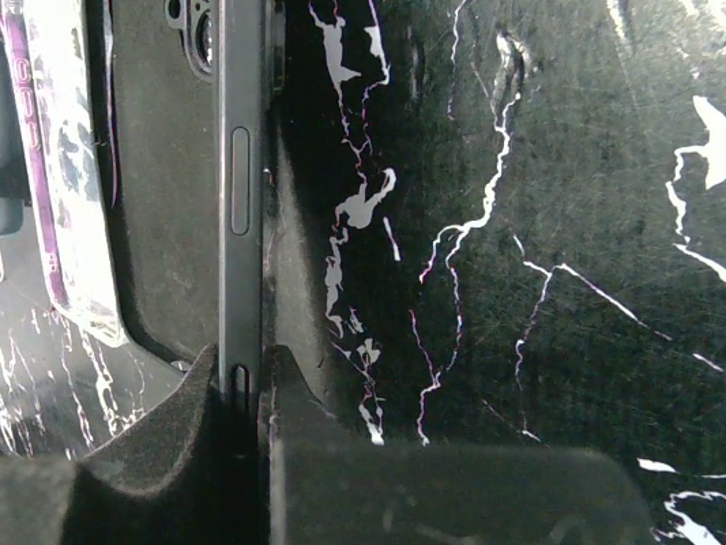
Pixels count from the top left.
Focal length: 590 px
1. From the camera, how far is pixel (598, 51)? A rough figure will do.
4 in
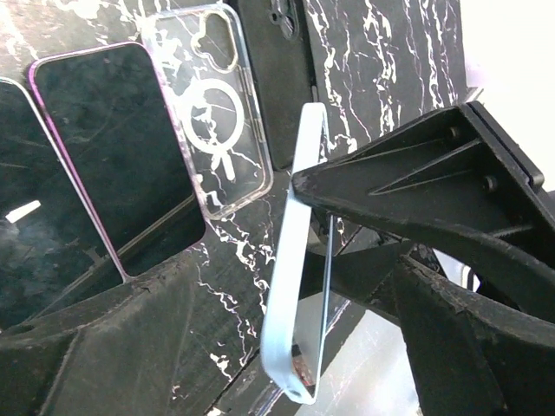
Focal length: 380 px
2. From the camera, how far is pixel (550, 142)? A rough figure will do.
25 in
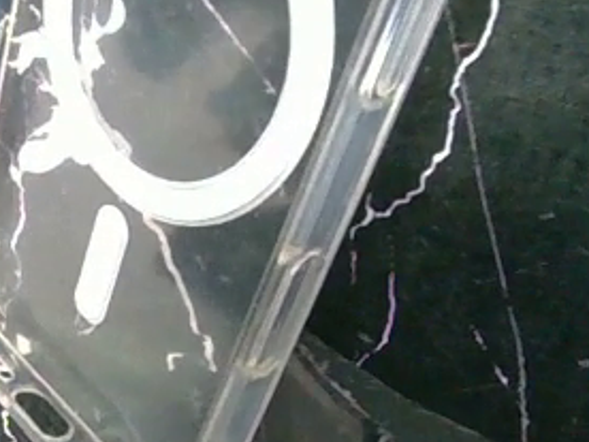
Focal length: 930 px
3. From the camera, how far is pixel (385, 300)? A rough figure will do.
6 in
